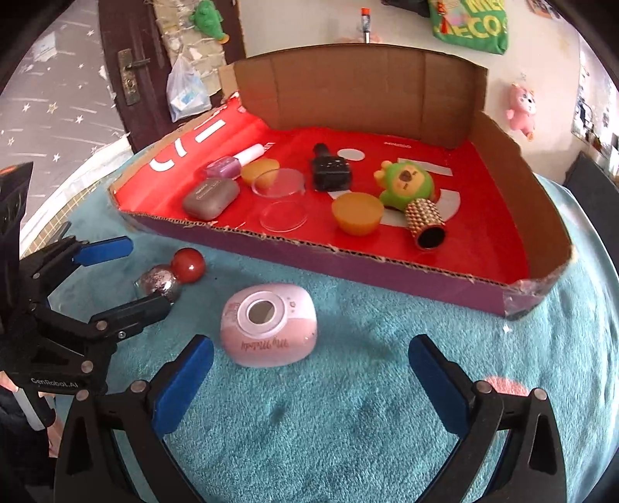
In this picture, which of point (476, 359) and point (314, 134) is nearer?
point (476, 359)

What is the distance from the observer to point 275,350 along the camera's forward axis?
0.106 meters

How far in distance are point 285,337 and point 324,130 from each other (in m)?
0.304

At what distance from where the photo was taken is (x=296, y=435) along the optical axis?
0.094 metres

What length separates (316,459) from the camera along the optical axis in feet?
0.279

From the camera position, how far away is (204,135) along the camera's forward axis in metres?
0.266

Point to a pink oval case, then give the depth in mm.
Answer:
[268,325], 108 mm

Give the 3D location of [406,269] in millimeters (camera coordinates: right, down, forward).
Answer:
(44, 1, 102)

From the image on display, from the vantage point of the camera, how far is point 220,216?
19.7 cm

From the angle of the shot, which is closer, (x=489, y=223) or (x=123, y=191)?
(x=489, y=223)

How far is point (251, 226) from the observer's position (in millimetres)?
183

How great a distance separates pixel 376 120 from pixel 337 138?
0.209 ft

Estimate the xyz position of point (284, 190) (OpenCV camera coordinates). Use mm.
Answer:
(-18, -53, 154)

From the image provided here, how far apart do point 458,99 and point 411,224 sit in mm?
222

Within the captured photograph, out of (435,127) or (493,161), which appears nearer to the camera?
(493,161)

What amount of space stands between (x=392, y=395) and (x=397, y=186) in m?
0.139

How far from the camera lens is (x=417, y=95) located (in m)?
0.220

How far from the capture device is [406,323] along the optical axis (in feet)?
0.411
